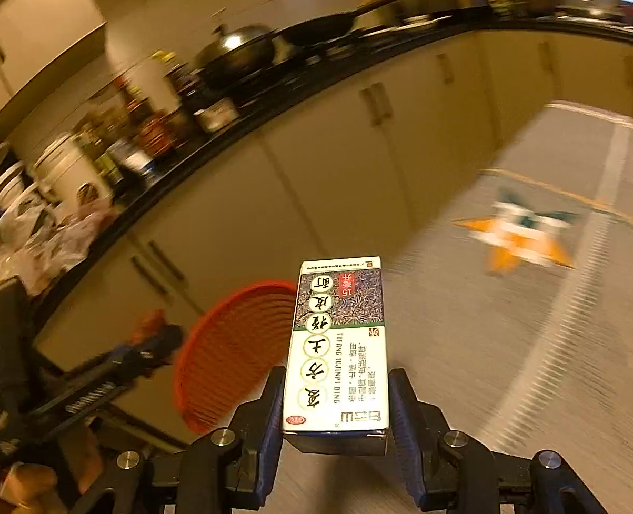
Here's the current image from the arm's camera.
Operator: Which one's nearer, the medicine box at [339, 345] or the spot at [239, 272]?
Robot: medicine box at [339, 345]
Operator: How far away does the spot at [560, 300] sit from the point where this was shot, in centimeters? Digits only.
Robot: 16.9
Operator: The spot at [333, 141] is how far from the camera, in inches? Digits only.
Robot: 35.0
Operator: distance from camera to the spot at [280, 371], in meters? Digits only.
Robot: 0.111
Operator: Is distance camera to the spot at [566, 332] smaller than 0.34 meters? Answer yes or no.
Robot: yes
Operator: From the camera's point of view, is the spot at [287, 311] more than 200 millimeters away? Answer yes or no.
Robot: yes
